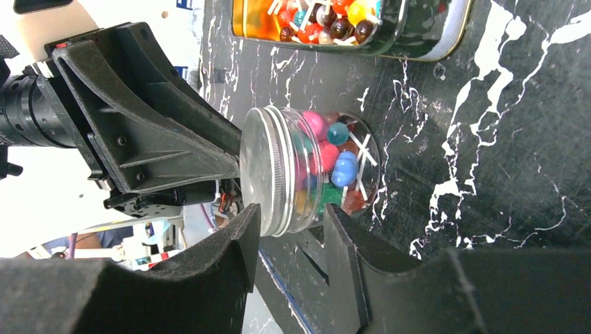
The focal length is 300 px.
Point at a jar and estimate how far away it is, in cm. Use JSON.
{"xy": [309, 149], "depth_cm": 17.4}
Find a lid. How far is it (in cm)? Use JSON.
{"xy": [265, 156], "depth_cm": 17.4}
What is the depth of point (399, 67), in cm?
17.8
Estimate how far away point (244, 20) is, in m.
0.25
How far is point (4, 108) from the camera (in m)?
0.21
